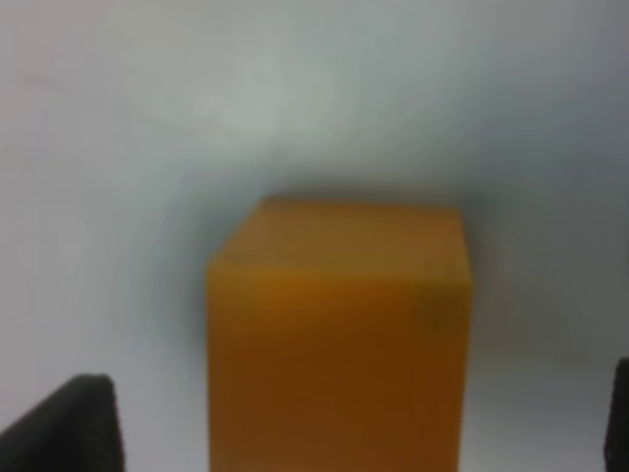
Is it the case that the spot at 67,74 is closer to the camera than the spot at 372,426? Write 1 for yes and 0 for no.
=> 0
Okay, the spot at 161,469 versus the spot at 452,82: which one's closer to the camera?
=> spot at 452,82
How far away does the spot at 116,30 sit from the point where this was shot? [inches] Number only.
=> 5.5
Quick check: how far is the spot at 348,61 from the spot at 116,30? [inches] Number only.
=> 1.8
